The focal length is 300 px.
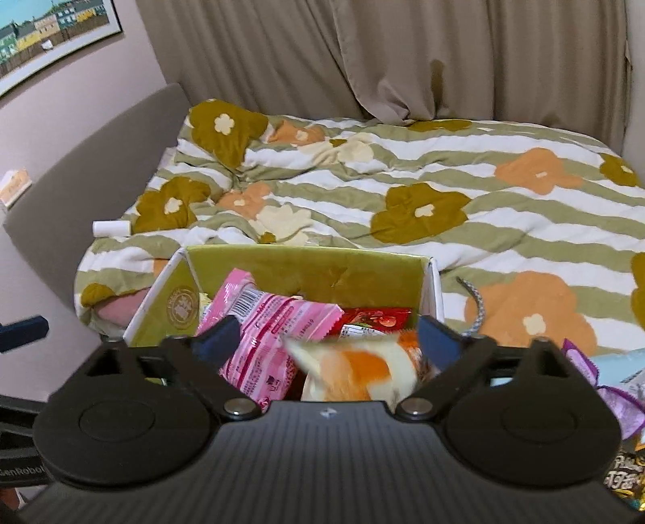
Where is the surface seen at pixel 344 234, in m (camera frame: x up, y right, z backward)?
(0.038, 0.039, -0.708)

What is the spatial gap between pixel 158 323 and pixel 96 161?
101.6 cm

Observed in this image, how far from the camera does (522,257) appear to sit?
540mm

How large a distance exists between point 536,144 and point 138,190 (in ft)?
4.832

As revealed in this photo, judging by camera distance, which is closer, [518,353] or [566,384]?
[566,384]

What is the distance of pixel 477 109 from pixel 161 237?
3.973 ft

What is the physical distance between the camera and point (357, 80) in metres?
0.989

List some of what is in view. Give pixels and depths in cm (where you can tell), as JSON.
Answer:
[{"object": "box", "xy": [306, 269], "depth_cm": 26.8}, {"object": "blurred cake packet", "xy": [355, 369]}]

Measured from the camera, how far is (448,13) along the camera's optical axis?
0.746 m

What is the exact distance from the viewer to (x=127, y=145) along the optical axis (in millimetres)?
979

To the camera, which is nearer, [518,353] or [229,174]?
[518,353]

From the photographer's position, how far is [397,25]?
0.836m

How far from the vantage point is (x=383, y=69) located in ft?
3.269

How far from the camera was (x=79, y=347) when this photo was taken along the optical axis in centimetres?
85.6

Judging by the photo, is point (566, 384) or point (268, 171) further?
point (268, 171)

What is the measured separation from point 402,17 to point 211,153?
0.862 meters

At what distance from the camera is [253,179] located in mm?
982

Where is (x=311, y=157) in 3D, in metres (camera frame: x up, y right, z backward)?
(0.299, -0.053, -0.930)
